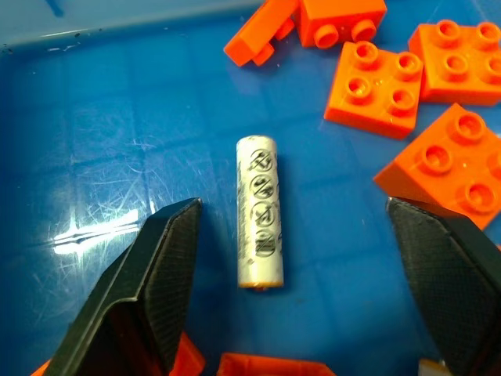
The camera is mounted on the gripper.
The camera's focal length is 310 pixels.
Would a block dropped immediately to the image-right of the long orange plastic brick located at 374,93 crowd the space between the long orange plastic brick located at 374,93 and the slim silver-grey battery located at 260,222?

no

Moving the long orange plastic brick located at 374,93 only sideways to close the gap with the slim silver-grey battery located at 260,222, does it go right or left?

left

If fog creeps into the image from the top edge, which of the long orange plastic brick located at 374,93 or the slim silver-grey battery located at 260,222 is swallowed first?

the long orange plastic brick

